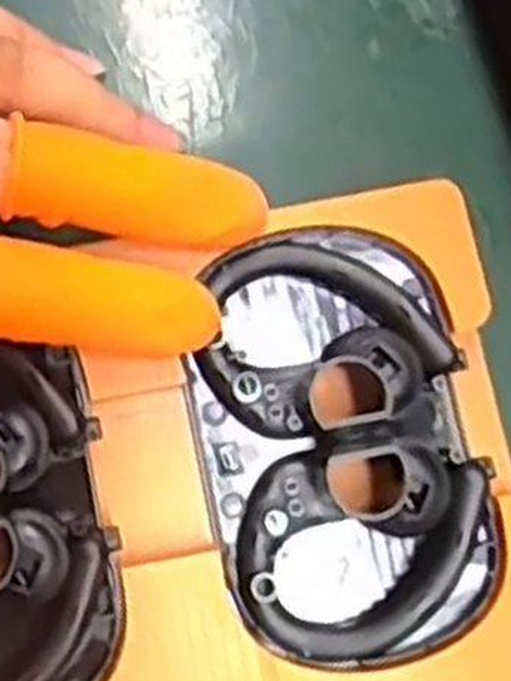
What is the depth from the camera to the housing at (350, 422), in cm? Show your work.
Edge pixels: (296, 236), (385, 664)
Actual size parallel to the image plane ~ 9.3 cm
Apparent size = sqrt((385 - 296)**2 + (664 - 236)**2) = 437 px
Focal length ~ 1130 px
Depth = focal length * actual size / apparent size = 1130 * 9.3 / 437 = 24.0 cm
